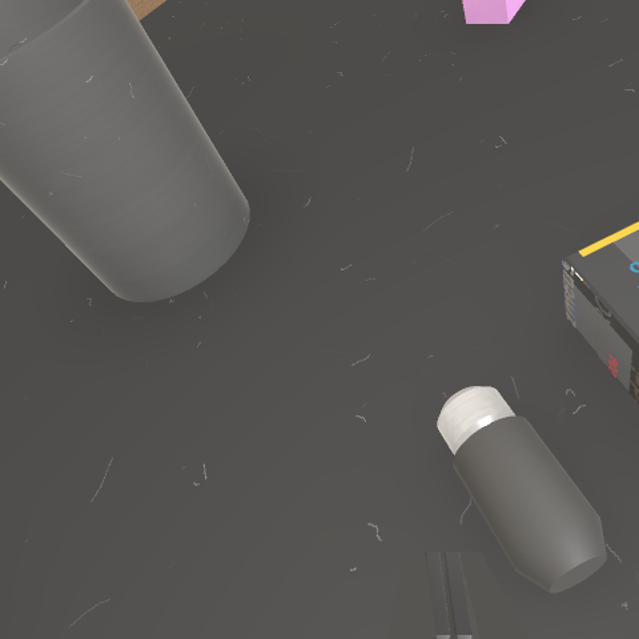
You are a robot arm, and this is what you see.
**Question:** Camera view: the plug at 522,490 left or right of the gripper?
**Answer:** Right.

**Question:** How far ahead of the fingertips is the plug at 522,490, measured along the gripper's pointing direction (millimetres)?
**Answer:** 28 millimetres.

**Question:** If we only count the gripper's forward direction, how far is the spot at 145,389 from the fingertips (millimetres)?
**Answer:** 105 millimetres.

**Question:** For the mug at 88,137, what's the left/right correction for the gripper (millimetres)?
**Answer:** 99 millimetres left.

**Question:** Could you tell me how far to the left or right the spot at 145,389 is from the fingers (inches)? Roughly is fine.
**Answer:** 4 inches left.

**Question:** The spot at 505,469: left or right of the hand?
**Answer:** Right.

